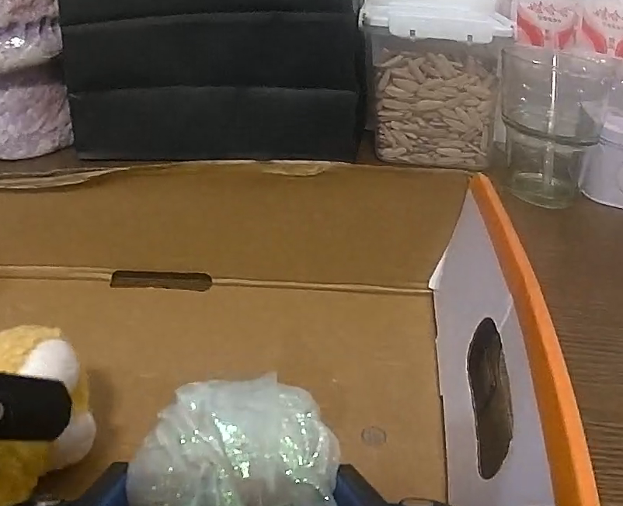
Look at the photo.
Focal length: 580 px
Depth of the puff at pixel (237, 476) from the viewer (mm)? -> 121
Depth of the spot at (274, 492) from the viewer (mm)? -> 120
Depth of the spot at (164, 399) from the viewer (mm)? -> 240
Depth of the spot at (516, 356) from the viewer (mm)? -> 177
